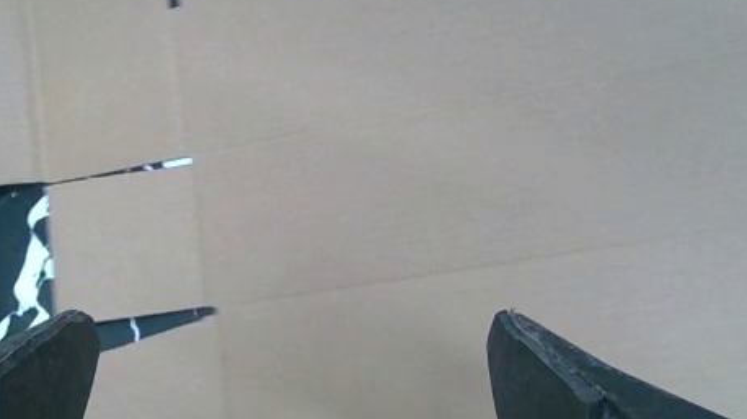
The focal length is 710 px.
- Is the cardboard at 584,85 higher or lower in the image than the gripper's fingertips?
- The cardboard at 584,85 is higher in the image.
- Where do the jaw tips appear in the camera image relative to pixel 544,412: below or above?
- The jaw tips appear above pixel 544,412 in the camera image.
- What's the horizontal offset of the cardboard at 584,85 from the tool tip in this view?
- The arm's lateral step to align the jaws with the cardboard at 584,85 is 9.8 centimetres right.
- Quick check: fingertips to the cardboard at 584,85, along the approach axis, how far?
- In the gripper's forward direction, the gap from the tips to the cardboard at 584,85 measures 11.2 centimetres.
